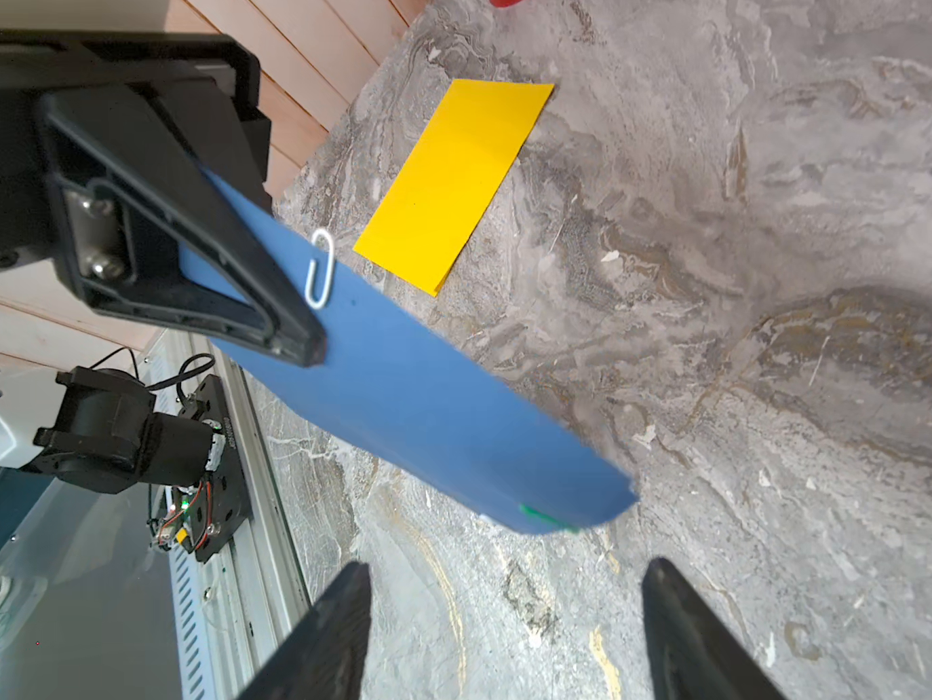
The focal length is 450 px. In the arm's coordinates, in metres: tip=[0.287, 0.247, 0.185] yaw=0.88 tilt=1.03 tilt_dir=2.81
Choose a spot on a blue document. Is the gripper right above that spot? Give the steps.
Blue document: pixel (435, 413)
Where the gripper would land: (690, 581)
Gap right in the picture ≈ -0.021 m
Gap up in the picture ≈ 0.037 m
Picture right, in the arm's axes = (cos(yaw), sin(yaw)) = (cos(0.88), sin(0.88)) = (0.637, 0.771)
Picture up, in the arm's axes = (-sin(yaw), cos(yaw)) = (-0.771, 0.637)
Move = gap right * picture right + gap up * picture up = -0.021 * (0.637, 0.771) + 0.037 * (-0.771, 0.637) = (-0.042, 0.007) m
Target = tip + move = (0.287, 0.247) + (-0.042, 0.007) = (0.245, 0.254) m
Length of the move = sqrt((-0.042)^2 + 0.007^2) = 0.043 m
Lined up (within 0.02 m)? 0.043 >= 0.02, so no
